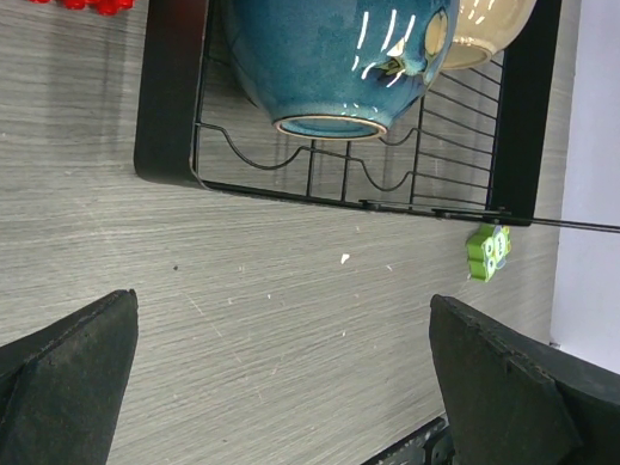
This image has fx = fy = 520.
Input: how far left or right do the fingers have to go to be in line with the dark blue bowl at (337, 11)
Answer in inches. Round it. Just the number. Use signs: + is left.
Output: -1
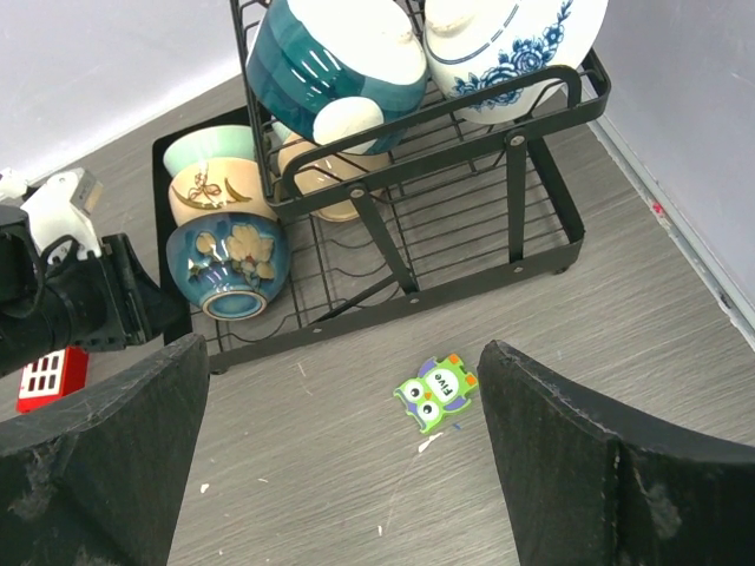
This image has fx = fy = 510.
Input: how far left or right do the fingers have to go to be in line with the green owl block
Answer in inches. Round it. Just the number. Count left as positive.
Output: -3
